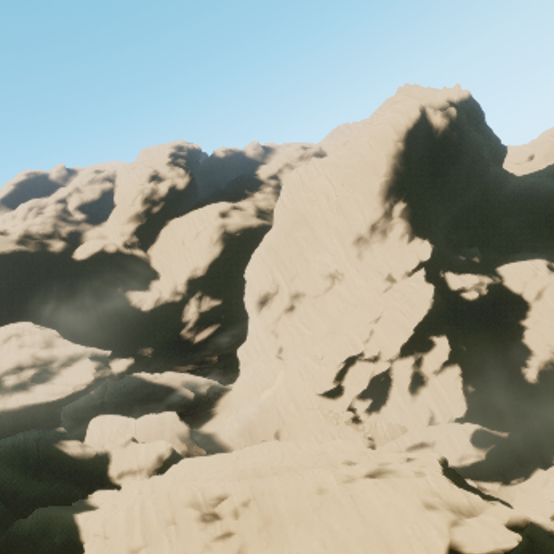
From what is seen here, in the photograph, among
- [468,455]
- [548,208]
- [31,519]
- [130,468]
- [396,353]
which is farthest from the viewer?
[548,208]

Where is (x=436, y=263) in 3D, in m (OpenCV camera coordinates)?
(19.38, -2.16, 70.15)

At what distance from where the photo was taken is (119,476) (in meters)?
49.6

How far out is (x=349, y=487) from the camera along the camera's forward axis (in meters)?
29.1

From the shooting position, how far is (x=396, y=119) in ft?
239

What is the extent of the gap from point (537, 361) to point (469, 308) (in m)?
8.61

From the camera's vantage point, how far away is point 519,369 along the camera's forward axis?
206 ft

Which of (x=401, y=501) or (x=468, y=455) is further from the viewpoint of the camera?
(x=468, y=455)

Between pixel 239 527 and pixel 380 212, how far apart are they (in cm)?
5061

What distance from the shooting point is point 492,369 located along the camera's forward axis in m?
63.1

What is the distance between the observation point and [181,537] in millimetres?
28486

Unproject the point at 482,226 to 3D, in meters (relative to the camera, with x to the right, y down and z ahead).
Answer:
(27.95, -7.62, 78.49)

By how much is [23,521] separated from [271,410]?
41056 millimetres

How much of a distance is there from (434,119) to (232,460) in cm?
5195

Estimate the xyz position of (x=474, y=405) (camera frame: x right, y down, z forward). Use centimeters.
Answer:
(2060, 1357, 6246)

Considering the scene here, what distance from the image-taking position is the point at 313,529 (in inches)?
1094

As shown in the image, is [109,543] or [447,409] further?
[447,409]

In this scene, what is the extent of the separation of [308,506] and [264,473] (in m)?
6.73

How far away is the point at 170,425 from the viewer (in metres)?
74.7

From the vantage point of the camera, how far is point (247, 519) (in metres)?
29.6

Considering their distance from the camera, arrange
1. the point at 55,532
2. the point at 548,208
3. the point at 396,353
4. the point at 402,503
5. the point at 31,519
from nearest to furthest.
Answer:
the point at 402,503 → the point at 55,532 → the point at 31,519 → the point at 396,353 → the point at 548,208

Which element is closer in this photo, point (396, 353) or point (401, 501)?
point (401, 501)

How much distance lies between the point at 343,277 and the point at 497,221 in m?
23.1
